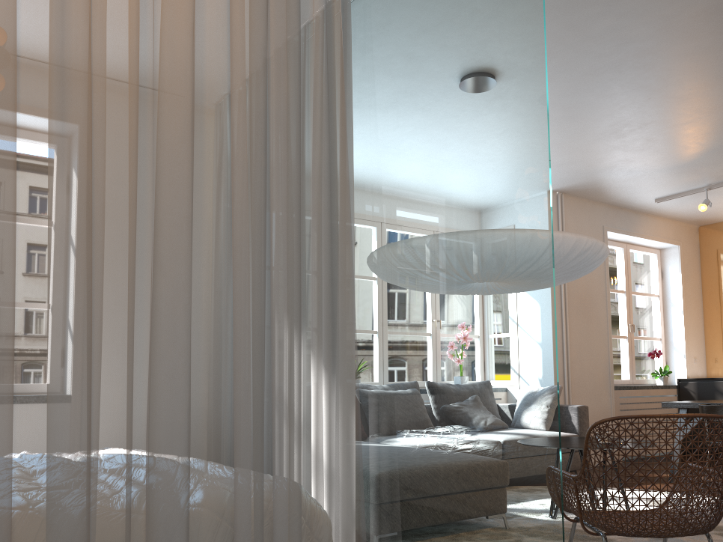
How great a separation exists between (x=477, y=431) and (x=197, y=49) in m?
1.62

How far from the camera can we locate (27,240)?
4.36 ft

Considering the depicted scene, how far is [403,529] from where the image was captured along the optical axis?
2.74 m

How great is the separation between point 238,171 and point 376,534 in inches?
77.2

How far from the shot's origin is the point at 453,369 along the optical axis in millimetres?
2585

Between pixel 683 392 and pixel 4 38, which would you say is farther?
pixel 683 392

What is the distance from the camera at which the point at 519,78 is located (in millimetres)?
2452

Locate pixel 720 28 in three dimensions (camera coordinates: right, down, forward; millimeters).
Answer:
(1979, -1333, 3750)

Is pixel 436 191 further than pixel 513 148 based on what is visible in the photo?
Yes

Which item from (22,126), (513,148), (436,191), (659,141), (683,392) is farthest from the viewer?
(683,392)

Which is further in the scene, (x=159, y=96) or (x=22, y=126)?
(x=159, y=96)

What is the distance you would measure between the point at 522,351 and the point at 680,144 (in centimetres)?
402

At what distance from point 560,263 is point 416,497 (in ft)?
5.31

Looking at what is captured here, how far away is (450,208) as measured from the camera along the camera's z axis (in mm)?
2695

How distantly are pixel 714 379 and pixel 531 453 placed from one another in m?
6.06

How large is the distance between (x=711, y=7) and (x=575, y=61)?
77 centimetres

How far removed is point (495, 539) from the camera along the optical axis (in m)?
2.32

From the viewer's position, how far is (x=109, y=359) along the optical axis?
1356 mm

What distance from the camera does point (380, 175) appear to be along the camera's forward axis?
313cm

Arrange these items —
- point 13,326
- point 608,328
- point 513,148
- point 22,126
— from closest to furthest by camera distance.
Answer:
1. point 13,326
2. point 22,126
3. point 513,148
4. point 608,328

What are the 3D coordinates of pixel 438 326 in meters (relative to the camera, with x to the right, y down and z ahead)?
(0.32, 0.22, 2.68)

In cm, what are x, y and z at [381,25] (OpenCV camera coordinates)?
(9, -115, 323)

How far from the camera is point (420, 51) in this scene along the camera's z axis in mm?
2960
